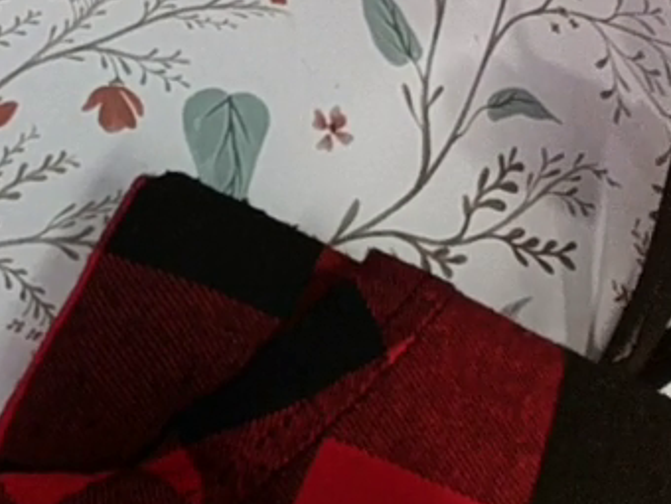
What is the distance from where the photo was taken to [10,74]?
12.2 cm

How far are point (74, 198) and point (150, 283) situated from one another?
29 mm

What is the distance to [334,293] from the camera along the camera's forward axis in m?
0.123

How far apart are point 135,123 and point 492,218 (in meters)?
0.090

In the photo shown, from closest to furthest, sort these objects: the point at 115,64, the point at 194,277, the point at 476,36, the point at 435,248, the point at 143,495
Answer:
the point at 143,495
the point at 194,277
the point at 115,64
the point at 435,248
the point at 476,36

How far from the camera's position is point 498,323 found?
0.417 feet

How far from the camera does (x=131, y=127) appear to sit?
0.131m

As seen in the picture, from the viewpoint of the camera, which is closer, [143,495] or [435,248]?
[143,495]

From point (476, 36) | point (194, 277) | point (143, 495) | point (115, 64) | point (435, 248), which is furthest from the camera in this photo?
point (476, 36)

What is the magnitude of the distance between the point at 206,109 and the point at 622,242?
5.01 inches

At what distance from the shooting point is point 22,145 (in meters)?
0.120

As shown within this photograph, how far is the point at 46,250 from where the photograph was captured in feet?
0.389

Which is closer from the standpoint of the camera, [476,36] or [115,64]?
[115,64]

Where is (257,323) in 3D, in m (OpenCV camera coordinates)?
(-0.013, 0.012, 0.115)

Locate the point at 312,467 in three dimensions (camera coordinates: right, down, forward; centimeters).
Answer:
(-0.3, 3.4, 10.4)

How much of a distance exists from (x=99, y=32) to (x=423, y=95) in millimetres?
81

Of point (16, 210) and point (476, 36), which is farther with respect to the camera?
point (476, 36)

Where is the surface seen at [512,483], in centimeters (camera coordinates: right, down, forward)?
(3.1, 4.0, 11.0)

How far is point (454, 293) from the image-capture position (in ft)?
0.422

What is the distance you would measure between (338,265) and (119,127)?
0.172 feet

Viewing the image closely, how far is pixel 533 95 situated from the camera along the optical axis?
0.187 m

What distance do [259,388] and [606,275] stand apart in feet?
0.382

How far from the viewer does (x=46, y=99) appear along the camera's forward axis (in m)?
0.125
